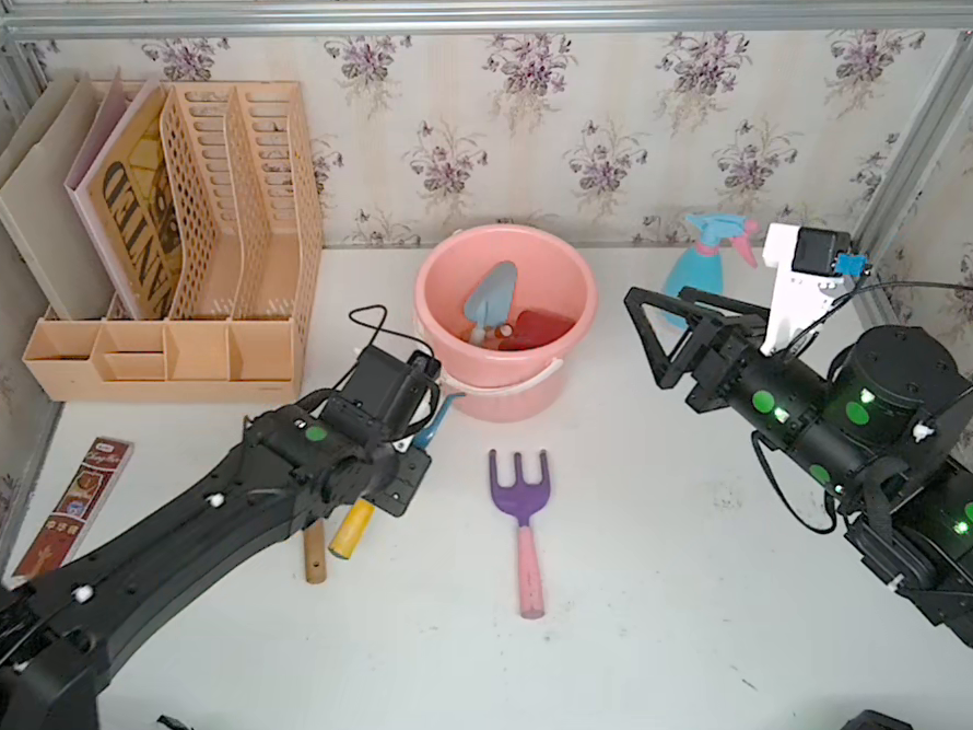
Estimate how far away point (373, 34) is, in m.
1.027
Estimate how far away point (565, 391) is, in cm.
105.9
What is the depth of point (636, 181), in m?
1.195
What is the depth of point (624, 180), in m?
1.195
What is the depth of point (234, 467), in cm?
53.4
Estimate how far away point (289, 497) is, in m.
0.545
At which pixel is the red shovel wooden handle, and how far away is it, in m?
(531, 328), 0.996 m
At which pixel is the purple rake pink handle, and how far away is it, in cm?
(524, 497), 95.4 cm
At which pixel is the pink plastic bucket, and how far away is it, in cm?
(503, 310), 104.5 cm
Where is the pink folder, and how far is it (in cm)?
(119, 111), 94.8 cm
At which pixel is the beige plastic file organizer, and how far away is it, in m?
(243, 185), 1.080 m
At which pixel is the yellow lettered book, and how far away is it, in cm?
(135, 200), 97.2 cm
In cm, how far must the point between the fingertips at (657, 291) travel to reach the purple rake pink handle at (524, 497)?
40.5
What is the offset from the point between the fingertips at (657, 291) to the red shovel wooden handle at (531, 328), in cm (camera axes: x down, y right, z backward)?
3.2, -6.7, -36.4
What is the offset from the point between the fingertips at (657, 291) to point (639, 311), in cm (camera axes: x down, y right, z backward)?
1.6, -2.3, 3.7
